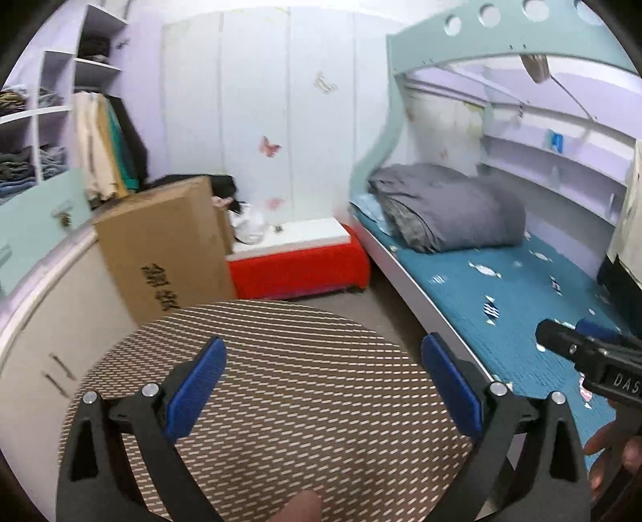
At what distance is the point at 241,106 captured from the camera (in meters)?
1.131

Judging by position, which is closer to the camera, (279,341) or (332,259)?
(279,341)

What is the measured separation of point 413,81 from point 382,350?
1657 mm

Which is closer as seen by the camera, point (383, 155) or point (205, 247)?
point (205, 247)

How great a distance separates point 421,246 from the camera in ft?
3.477

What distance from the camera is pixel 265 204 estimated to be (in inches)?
58.20

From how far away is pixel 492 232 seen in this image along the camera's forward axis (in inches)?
41.98

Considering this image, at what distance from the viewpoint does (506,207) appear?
41.44 inches

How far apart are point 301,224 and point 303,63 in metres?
1.020

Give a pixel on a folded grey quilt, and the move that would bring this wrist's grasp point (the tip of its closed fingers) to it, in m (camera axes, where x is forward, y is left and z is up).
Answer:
(445, 209), offset (0.901, -0.576, 0.310)

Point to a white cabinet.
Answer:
(44,341)

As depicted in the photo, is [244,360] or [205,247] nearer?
[244,360]

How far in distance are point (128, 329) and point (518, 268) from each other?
185.4 centimetres

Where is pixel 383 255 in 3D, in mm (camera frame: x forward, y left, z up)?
(1224, -308, 66)

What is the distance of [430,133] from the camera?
1.425 metres

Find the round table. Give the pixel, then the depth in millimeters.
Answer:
(281, 382), 287 millimeters

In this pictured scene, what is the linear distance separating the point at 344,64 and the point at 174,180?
3.906ft

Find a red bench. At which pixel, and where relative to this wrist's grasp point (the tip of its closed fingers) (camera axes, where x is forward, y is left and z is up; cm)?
[301,269], offset (121.7, 11.6, 2.7)

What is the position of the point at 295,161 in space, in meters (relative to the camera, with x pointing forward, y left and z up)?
(1.383, 0.162, 0.643)

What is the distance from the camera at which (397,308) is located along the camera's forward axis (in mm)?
1410

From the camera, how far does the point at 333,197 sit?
155.8 cm

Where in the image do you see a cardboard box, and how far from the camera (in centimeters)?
(169,249), 75.4 centimeters
